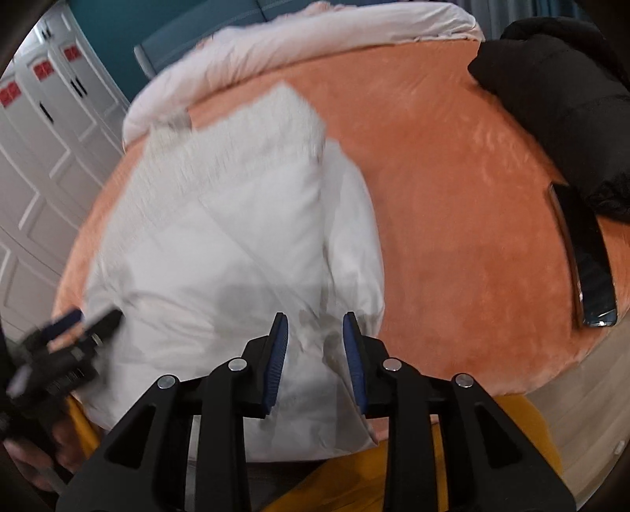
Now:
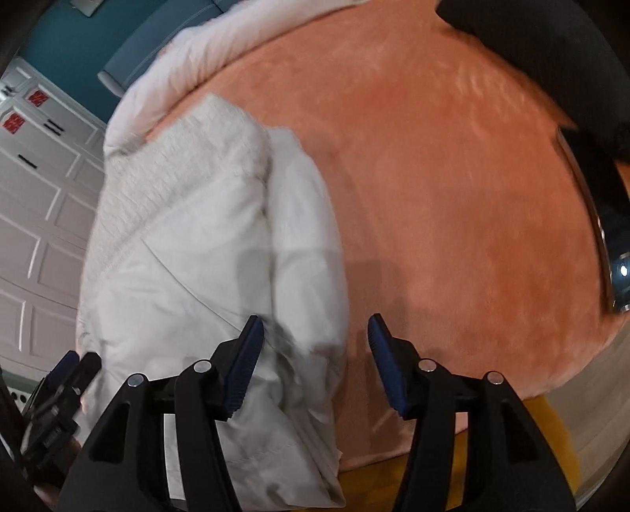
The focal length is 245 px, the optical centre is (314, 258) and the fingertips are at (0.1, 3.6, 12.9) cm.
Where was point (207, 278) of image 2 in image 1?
[264, 242]
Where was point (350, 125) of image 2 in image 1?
[383, 153]
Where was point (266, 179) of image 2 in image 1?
[322, 171]
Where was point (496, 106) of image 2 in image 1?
[504, 160]
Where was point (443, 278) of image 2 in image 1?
[448, 281]
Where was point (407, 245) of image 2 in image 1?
[422, 253]
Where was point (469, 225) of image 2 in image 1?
[471, 245]
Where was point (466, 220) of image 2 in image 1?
[469, 241]
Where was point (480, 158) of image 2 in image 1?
[485, 197]
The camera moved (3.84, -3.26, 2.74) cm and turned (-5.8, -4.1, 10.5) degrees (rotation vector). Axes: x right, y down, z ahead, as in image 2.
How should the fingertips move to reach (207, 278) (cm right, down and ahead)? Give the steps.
In image 1: (264, 242)
Lens distortion: too large to triangulate
Depth ~ 11.1 cm
Right of the camera ~ -5.2 cm
Down from the camera ~ 1.0 cm
From the fingertips = (right, down, depth) - fingertips = (-5.2, 1.0, 11.1) - (0.1, 3.6, 12.9) = (-5.3, -2.6, -1.8) cm
Between the fingers? no
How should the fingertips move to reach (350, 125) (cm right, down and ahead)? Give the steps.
In image 1: (383, 153)
Lens distortion: too large to triangulate
Depth ~ 22.6 cm
Right of the camera ~ 3.7 cm
Down from the camera ~ -13.9 cm
From the fingertips = (right, down, depth) - fingertips = (3.7, -13.9, 22.6) - (0.1, 3.6, 12.9) = (3.6, -17.5, 9.7) cm
Between the fingers? no
